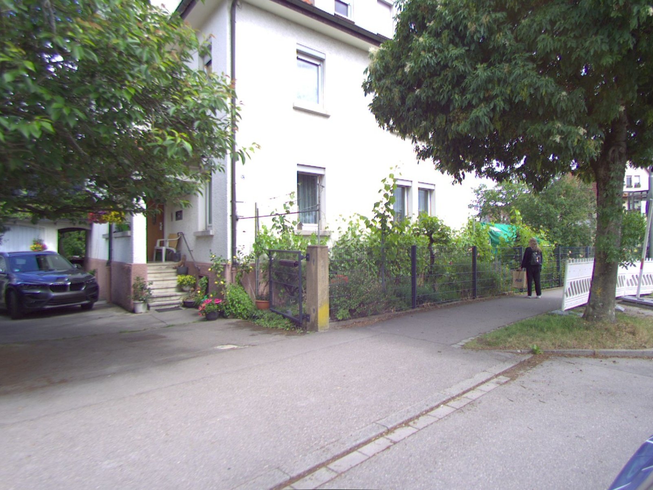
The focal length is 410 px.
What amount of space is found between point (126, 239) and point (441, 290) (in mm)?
8435

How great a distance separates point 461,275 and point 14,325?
10762 mm

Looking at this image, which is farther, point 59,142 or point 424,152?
point 424,152

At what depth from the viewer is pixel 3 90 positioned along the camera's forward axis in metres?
3.21

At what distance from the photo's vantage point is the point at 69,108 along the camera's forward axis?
380cm

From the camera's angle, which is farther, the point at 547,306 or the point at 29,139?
the point at 547,306

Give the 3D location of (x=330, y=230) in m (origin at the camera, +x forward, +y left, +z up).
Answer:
(11.18, -0.12, 0.40)

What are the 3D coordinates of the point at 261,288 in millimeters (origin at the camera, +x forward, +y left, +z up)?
(10035, 1594, -1031)

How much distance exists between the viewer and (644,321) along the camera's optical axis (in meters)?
6.90

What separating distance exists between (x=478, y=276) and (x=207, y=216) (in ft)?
25.4

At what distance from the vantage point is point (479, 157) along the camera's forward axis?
8.90 metres

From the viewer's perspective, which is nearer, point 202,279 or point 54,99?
point 54,99

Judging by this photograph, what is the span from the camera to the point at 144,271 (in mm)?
10327

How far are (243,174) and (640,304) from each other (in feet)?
32.6

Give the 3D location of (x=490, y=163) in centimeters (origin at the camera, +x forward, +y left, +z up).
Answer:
(946, -387, 184)

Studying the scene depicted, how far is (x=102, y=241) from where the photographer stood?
550 inches

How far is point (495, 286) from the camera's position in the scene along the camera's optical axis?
36.0ft

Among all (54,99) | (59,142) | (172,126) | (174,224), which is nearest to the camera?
(54,99)

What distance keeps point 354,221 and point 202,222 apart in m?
4.31

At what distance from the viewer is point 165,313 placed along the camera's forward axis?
970 cm

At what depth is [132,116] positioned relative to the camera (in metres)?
3.47

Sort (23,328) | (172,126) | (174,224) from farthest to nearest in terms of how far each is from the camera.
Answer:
1. (174,224)
2. (23,328)
3. (172,126)

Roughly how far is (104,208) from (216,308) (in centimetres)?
366
